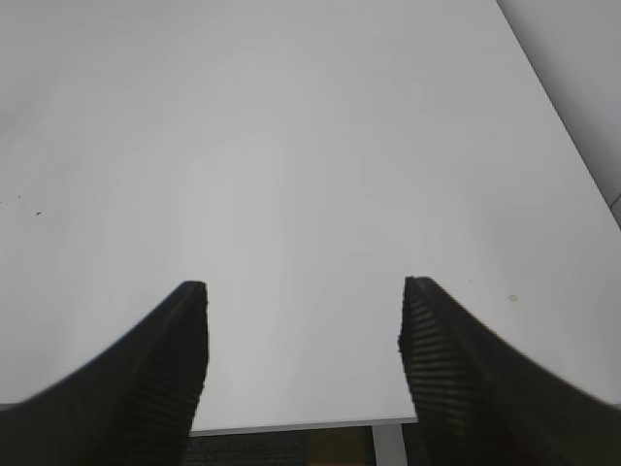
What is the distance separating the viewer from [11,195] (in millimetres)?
438

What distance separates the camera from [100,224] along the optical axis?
42.4cm

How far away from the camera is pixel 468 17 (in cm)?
64.3

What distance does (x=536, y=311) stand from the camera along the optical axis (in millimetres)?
393

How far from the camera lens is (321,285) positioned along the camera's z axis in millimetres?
399

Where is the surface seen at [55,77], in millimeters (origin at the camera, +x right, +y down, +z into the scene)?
(-287, -154, 537)

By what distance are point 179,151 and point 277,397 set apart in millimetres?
261

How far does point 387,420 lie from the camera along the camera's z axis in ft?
1.127

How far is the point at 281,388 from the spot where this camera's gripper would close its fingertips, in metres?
0.251

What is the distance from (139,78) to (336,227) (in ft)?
0.970

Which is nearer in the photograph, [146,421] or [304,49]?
[146,421]

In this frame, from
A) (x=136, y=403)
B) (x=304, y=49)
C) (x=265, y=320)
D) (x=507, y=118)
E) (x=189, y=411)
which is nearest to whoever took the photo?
(x=136, y=403)

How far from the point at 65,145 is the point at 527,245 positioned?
0.450 meters

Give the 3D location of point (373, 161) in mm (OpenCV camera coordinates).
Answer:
(61, -54, 484)

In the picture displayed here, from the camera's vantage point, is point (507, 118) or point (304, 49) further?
point (304, 49)

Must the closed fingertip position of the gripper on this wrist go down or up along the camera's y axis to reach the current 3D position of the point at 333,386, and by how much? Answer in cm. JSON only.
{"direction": "down", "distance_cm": 10.1}

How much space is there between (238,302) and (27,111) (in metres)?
0.317

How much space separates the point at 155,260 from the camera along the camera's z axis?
0.406 m

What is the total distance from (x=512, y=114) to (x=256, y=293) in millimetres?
351

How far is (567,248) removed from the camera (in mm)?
430

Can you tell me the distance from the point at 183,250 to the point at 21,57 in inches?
13.34

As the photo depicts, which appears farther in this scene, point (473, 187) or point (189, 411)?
point (473, 187)

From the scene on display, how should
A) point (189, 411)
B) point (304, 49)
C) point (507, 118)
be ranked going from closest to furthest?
point (189, 411) < point (507, 118) < point (304, 49)

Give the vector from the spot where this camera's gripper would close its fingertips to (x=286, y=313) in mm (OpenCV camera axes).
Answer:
(-20, 54, 263)

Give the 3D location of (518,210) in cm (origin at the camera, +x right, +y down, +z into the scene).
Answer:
(19.5, -0.4, 45.3)

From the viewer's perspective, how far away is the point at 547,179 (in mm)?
477

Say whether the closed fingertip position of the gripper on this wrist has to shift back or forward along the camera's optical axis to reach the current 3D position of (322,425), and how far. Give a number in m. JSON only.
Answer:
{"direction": "forward", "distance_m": 0.219}
